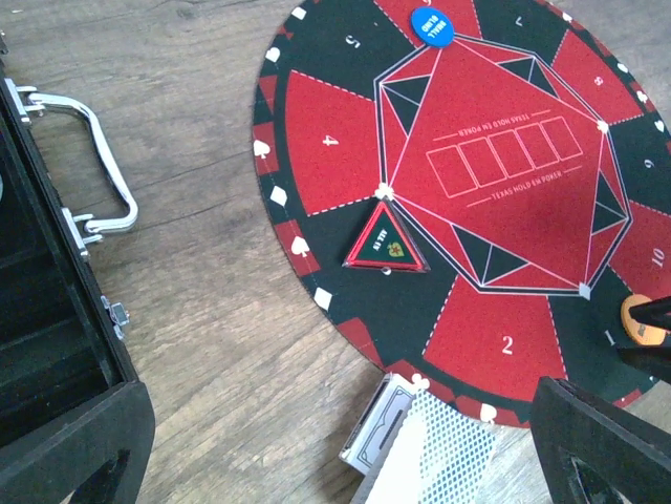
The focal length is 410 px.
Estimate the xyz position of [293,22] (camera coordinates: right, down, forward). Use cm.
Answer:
(-4.2, -21.1, 36.9)

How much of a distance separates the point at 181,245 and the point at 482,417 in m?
0.252

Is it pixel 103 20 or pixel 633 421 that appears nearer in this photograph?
pixel 633 421

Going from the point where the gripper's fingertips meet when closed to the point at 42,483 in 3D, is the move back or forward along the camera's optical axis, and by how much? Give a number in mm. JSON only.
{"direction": "back", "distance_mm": 33}

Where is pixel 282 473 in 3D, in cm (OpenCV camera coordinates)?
(-3.6, 13.7, 25.7)

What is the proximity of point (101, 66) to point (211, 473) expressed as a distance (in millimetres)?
297

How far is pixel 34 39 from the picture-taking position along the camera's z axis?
296mm

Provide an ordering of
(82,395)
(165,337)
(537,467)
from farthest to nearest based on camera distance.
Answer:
(537,467) → (165,337) → (82,395)

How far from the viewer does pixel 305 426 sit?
270mm

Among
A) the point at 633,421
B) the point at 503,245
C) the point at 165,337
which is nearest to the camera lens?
the point at 633,421

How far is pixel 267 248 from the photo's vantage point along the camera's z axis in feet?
0.982

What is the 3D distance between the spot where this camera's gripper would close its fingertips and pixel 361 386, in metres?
0.202

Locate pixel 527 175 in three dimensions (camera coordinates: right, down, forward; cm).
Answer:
(18.2, -7.7, 39.4)

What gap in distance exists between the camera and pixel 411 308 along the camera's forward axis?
1.036 feet

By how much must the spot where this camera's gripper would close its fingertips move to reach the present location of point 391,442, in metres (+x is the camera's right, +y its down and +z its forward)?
(0.031, 0.078, 0.153)

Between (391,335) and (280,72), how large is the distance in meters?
0.236

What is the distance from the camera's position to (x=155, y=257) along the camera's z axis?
0.275m

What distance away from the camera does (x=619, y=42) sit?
513mm

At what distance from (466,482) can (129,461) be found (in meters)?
0.225

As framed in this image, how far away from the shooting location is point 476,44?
1.412 feet

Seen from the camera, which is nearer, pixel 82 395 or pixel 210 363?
pixel 82 395

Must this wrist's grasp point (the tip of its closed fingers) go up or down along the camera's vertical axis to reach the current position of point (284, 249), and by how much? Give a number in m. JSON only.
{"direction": "up", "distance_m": 0.039}

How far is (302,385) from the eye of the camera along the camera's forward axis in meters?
0.277

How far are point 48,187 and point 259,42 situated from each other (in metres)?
0.211

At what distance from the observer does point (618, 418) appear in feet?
0.234

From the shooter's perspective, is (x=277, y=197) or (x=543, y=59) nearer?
(x=277, y=197)

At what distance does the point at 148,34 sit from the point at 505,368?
39.0 cm
